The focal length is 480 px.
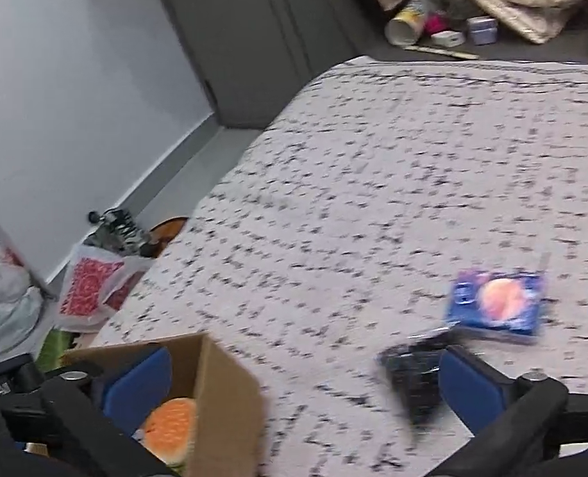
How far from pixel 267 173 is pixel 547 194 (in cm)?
33.9

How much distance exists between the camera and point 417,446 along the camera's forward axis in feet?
0.988

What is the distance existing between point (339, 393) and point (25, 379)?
0.256m

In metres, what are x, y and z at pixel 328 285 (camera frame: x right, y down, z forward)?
(0.032, 0.044, 0.439)

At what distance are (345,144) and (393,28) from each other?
395 millimetres

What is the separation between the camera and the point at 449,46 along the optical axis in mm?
783

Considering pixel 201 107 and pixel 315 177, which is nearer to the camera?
pixel 315 177

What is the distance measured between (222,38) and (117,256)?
82.3cm

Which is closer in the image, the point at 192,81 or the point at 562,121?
the point at 562,121

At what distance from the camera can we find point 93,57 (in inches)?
53.29

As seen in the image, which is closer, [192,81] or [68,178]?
[68,178]

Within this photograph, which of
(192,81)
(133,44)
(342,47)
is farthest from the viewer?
(192,81)

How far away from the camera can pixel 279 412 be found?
0.370 metres

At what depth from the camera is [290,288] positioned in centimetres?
46.2

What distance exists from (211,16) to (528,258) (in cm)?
143.1

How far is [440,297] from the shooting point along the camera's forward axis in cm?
38.2

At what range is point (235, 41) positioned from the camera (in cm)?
151.4

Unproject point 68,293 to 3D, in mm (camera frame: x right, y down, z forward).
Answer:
(-618, 152, 1207)

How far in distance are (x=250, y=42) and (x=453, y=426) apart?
4.727 feet

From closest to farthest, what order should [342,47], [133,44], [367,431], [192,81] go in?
1. [367,431]
2. [342,47]
3. [133,44]
4. [192,81]

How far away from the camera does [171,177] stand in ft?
5.496

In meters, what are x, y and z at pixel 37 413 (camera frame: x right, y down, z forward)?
(-0.049, 0.033, 0.077)

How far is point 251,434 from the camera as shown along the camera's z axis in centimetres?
32.7
